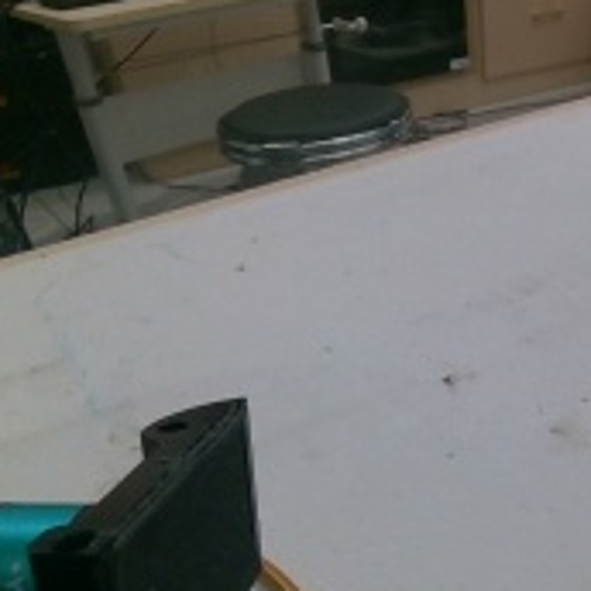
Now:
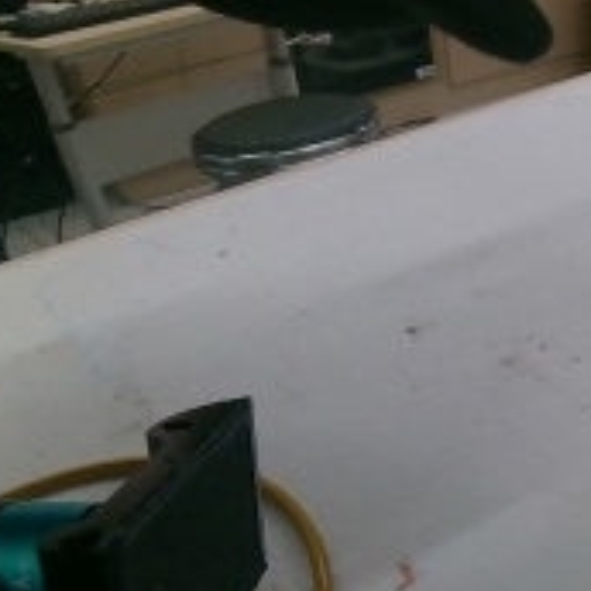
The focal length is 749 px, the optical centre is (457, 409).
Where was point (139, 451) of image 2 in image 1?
hidden
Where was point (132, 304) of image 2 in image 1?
[138, 322]
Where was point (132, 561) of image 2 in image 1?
on the gripper
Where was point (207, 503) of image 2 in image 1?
on the gripper
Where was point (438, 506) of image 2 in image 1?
out of view
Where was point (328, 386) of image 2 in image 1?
[351, 445]
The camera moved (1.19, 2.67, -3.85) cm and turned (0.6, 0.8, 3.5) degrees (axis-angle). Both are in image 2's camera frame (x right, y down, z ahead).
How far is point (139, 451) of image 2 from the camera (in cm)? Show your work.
Same point in image 1: hidden, so can't triangulate
Depth by eye: about 27.8 cm
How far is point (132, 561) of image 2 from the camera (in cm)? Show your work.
Same point in image 1: it moves with the camera, so can't triangulate
Depth by eye: about 6.8 cm
